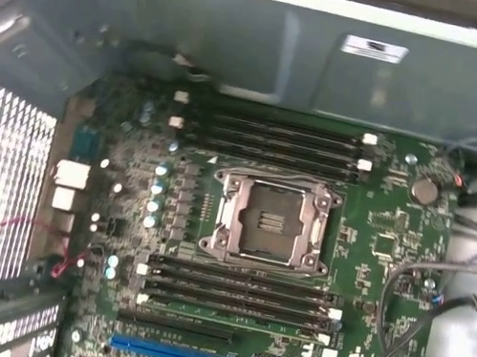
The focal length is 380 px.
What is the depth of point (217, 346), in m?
0.29
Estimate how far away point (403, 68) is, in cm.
20.5
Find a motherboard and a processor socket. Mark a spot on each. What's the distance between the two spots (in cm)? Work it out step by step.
Motherboard: pixel (247, 227), depth ≈ 29.6 cm
Processor socket: pixel (272, 216), depth ≈ 29.8 cm
Offset in the image plane ≈ 2.2 cm
Depth offset = 29.8 − 29.6 = 0.2 cm
Total distance = √(offset in the image plane² + depth offset²) = √(2.2² + 0.2²) = 2.2 cm
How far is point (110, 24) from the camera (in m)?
0.23
